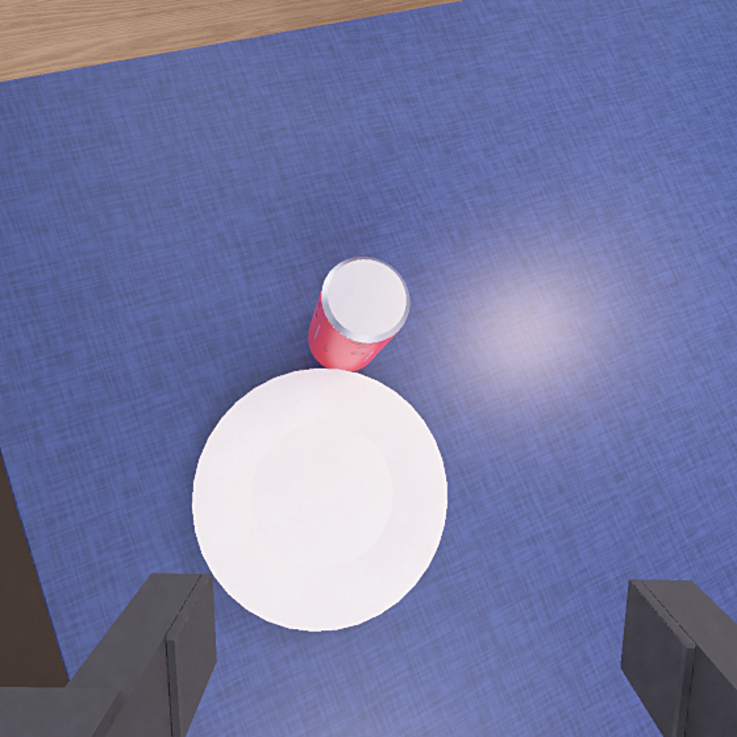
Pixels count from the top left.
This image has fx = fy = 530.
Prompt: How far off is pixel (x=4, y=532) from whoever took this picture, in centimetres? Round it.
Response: About 83 cm.

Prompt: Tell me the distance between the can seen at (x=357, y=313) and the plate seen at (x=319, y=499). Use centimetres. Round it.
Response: About 18 cm.

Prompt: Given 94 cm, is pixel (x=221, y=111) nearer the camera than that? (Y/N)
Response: Y.

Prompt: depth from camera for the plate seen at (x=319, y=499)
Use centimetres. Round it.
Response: About 46 cm.

